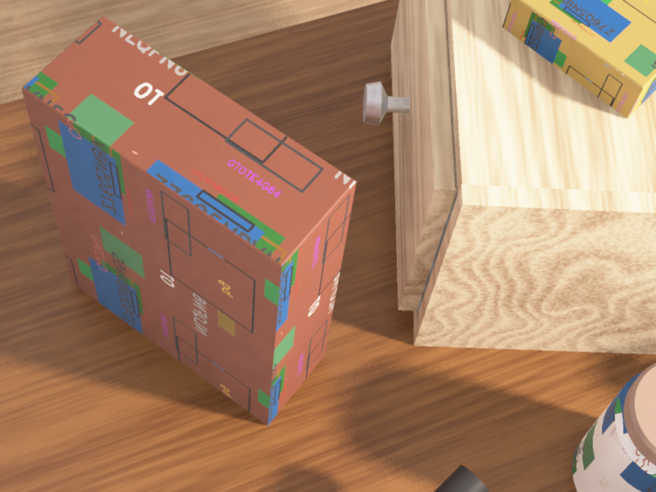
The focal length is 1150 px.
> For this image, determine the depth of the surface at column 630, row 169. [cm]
60.5 cm
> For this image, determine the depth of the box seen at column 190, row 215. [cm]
54.4 cm
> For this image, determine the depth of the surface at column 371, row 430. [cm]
70.9 cm
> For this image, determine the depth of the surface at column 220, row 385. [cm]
70.6 cm
